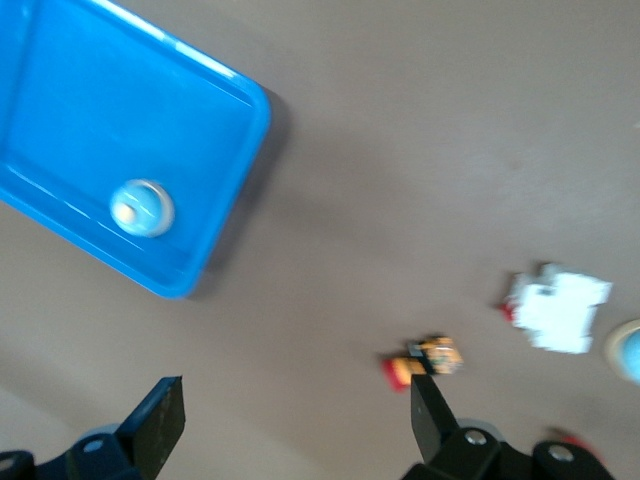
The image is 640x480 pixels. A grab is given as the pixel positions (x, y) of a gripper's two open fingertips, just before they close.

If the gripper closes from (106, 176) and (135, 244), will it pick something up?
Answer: No

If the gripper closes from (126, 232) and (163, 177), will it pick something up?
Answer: Yes

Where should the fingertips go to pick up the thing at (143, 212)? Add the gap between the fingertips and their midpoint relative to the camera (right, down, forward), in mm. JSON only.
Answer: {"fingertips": [[136, 172], [158, 244]], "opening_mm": 85, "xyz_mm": [-201, -38, 443]}

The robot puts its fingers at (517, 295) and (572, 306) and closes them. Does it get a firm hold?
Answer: No

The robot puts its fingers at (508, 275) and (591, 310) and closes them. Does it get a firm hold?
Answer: Yes

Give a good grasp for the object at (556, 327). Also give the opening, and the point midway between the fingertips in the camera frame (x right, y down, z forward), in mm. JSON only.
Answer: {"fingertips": [[514, 334], [549, 256]], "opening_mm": 89, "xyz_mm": [211, 56, 389]}

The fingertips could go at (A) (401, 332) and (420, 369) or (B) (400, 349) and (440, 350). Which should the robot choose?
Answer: A

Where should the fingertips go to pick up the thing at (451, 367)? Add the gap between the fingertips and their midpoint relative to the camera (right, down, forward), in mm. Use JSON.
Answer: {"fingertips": [[411, 326], [433, 378]], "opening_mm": 68, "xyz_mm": [111, 123, 426]}

